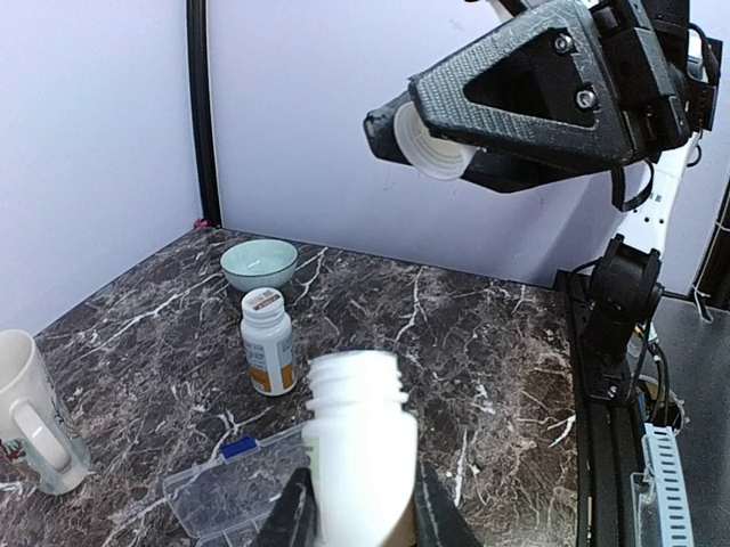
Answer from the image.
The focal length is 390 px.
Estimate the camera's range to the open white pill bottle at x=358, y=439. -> ~0.078 meters
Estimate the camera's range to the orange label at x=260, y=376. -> ~0.376 meters
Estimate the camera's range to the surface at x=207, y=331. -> ~0.482 meters
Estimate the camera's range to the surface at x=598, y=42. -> ~0.104 meters
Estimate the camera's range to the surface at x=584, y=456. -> ~0.310 meters
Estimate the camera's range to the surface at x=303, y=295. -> ~0.559 meters
